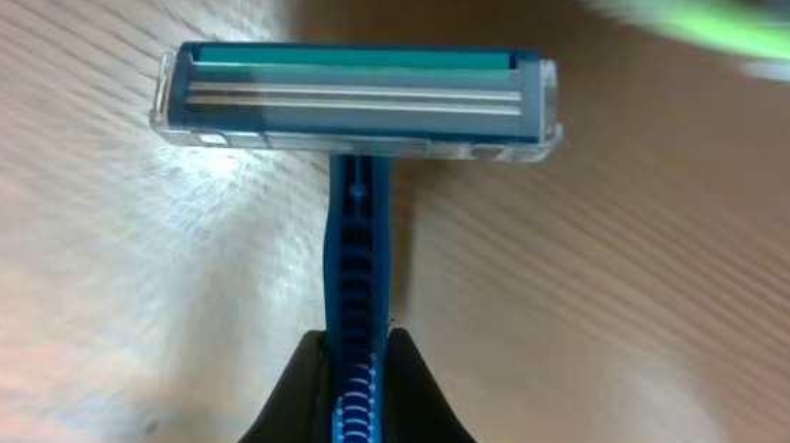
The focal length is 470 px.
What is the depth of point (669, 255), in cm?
12.0
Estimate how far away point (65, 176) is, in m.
0.114
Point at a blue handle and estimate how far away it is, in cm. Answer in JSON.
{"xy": [357, 243], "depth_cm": 7.6}
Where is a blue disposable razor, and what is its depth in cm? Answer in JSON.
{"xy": [369, 104], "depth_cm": 6.4}
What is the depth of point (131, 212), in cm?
11.9
